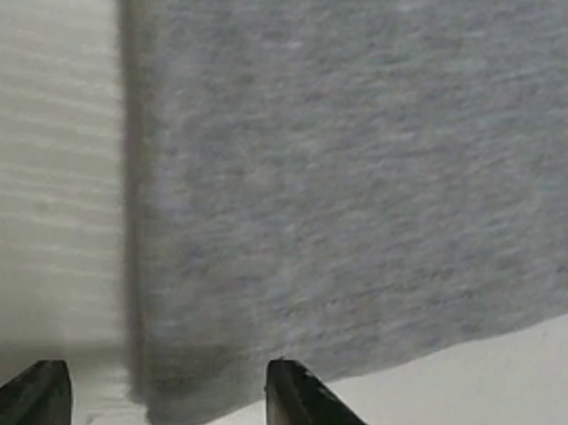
Which has more distance from the camera: pixel 447,340 or pixel 133,333? Answer in a sentence.
Pixel 447,340 is more distant.

Looking at this photo, what's the depth of pixel 250,396? A rough figure will do. Answer in a sentence.
Its depth is about 17 cm.

From the camera, how far is pixel 183,386? A rough figure will do. Tell me briefly.
About 16 cm from the camera.

Where along the depth axis is pixel 290,371, counting from the camera? A rough figure will do. Answer in a sentence.
The depth is 13 cm.

